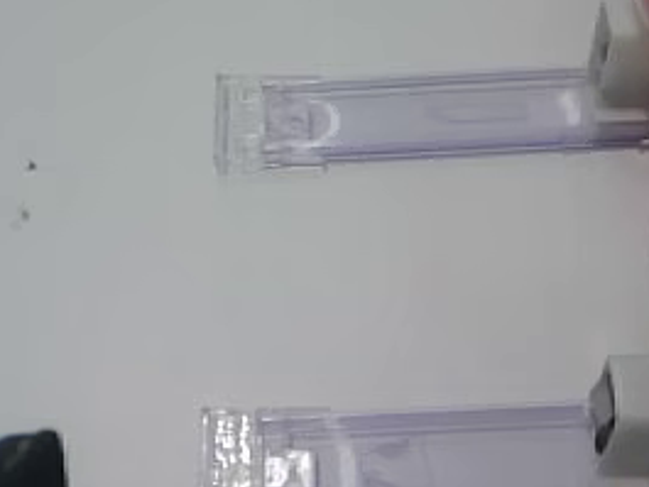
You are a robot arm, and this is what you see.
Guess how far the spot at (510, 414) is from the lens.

~34.3 centimetres

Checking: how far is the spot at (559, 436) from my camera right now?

~33.8 centimetres

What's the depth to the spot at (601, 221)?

~37.7 centimetres

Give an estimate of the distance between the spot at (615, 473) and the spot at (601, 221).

~9.2 centimetres

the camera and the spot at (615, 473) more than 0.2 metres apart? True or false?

true

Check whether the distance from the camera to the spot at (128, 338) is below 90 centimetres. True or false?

true

